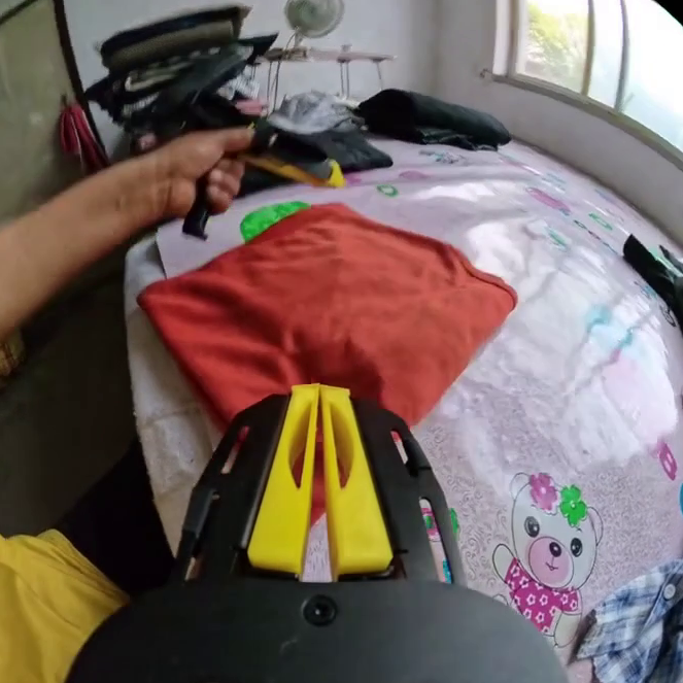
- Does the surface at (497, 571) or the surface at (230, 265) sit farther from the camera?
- the surface at (230, 265)
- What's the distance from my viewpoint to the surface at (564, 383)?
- roughly 26.2 cm
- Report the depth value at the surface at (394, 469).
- roughly 7.7 cm
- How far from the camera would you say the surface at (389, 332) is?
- roughly 24.4 cm
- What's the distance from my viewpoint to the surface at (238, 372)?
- roughly 22.1 cm
